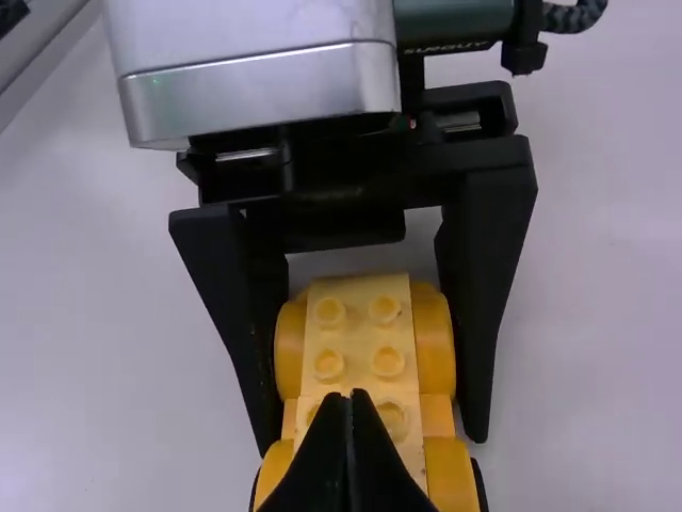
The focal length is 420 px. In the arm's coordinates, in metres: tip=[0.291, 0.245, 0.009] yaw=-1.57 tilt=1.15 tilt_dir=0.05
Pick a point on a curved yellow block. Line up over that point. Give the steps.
Curved yellow block: at (453, 493)
Going straight down, the gripper lands at: (365, 469)
Offset right in the image ≈ 0.023 m
Offset up in the image ≈ -0.013 m
Image right, in the arm's axes = (cos(yaw), sin(yaw)) = (cos(-1.57), sin(-1.57)) = (0.001, -1.000)
Image up, in the arm's axes = (-sin(yaw), cos(yaw)) = (1.000, 0.001)
Move = offset right · image right + offset up · image up = 0.023 · (0.001, -1.000) + (-0.013) · (1.000, 0.001) = (-0.013, -0.023) m
Target = tip + move = (0.291, 0.245) + (-0.013, -0.023) = (0.278, 0.222) m
Length of the move = √((-0.013)² + (-0.023)²) = 0.026 m
Lined up before the move (within 0.02 m)? 0.026 ≥ 0.02, so no
